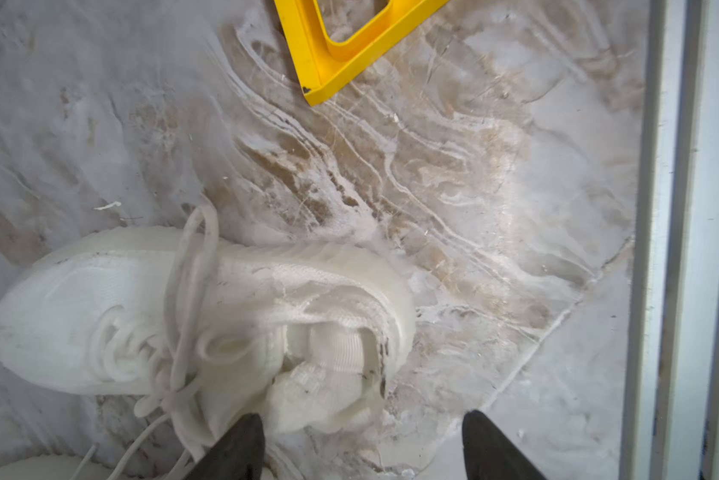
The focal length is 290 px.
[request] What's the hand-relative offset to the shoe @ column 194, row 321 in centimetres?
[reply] 7.6 left, 0.7 up, 4.4 forward
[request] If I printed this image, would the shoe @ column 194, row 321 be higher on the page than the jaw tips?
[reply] yes
